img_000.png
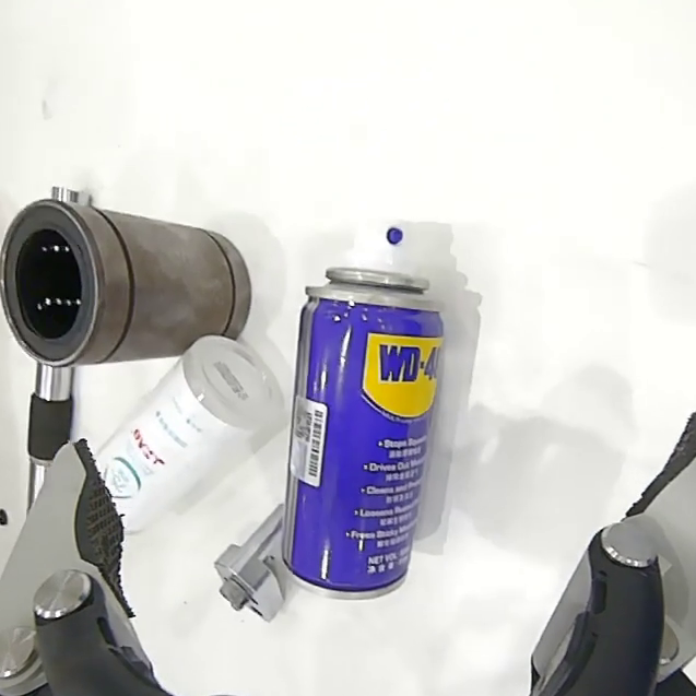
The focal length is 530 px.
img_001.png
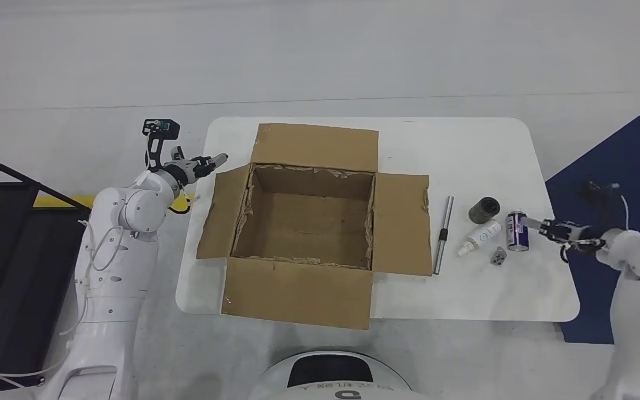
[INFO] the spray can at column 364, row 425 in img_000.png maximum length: 101 millimetres.
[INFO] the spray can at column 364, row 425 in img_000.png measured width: 42 millimetres.
